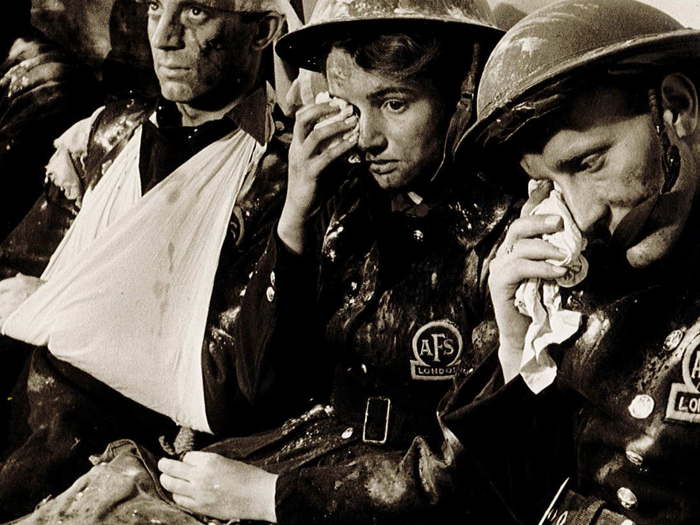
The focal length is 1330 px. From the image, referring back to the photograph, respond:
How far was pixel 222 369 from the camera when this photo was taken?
244cm

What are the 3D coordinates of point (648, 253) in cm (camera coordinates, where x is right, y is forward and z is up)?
(41, 189, 1)

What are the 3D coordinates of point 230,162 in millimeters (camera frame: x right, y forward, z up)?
(-225, 2493, 187)

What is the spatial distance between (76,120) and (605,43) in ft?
4.27

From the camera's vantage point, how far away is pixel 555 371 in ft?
6.56

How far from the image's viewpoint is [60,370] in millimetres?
2635

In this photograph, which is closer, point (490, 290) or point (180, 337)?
point (490, 290)

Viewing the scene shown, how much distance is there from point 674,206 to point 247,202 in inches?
34.1

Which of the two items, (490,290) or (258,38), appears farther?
(258,38)

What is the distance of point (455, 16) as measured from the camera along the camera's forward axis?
83.3 inches

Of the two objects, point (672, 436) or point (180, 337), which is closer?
point (672, 436)

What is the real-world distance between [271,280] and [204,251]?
10.0 inches

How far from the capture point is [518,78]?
185 centimetres

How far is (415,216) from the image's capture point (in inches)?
85.7

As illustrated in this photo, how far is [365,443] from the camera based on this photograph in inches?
88.5

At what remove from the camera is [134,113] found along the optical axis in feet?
8.71

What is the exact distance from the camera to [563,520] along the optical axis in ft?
6.60

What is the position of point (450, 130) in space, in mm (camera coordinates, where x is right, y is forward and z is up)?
(160, 2152, 211)

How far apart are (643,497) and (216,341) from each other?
0.88 m

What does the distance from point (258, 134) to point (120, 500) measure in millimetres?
731

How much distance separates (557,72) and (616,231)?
0.81ft
